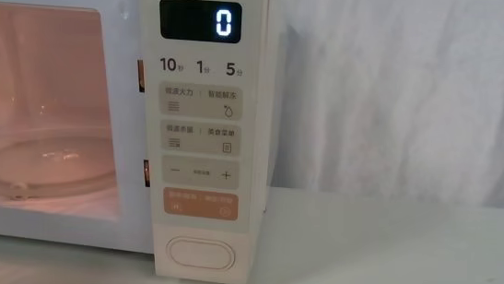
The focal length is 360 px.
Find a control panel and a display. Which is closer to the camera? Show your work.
Control panel: at (202, 252), depth ~ 29.8 cm
Display: at (226, 22), depth ~ 22.7 cm
Depths: 22.7 < 29.8
Answer: display
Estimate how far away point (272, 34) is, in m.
0.260
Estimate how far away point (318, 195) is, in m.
0.515
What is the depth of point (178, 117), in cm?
25.4
